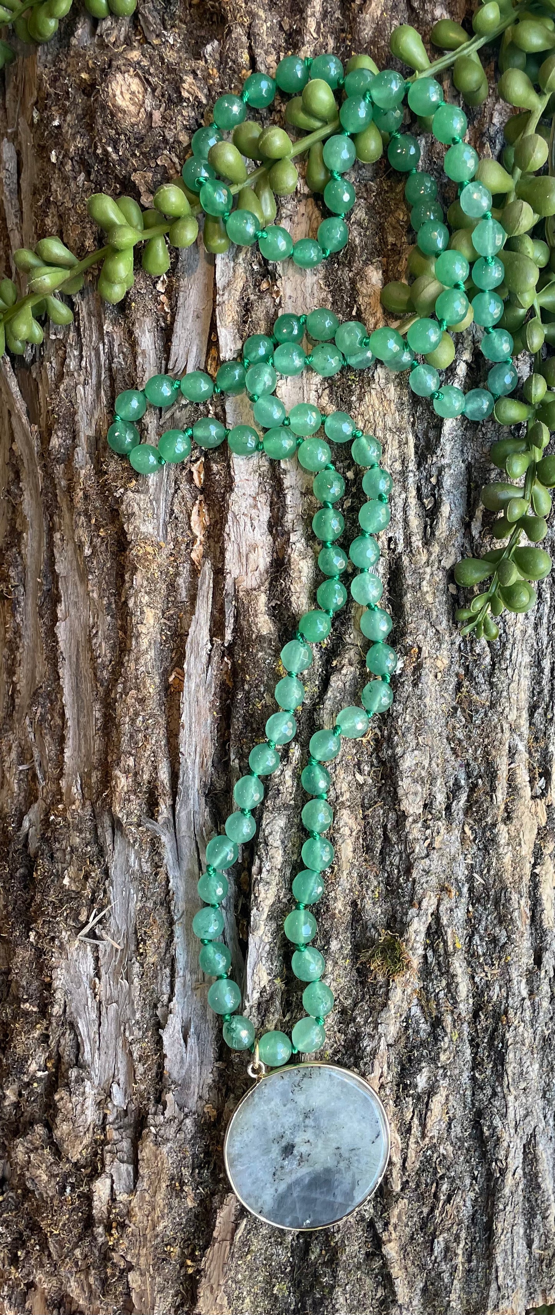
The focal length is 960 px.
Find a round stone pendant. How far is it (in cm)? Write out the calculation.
Location: (307, 1146)
Endpoints: (250, 1210), (365, 1081)
Apparent size = √((365 − 250)² + (1210 − 1081)²) = 173 px
Physical size ≈ 3.9 cm
Distance = focal length × physical size / apparent size = 960 × 3.9 / 173 = 21.6 cm
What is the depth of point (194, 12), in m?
0.224
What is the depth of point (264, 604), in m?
0.229
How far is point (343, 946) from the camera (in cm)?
22.7
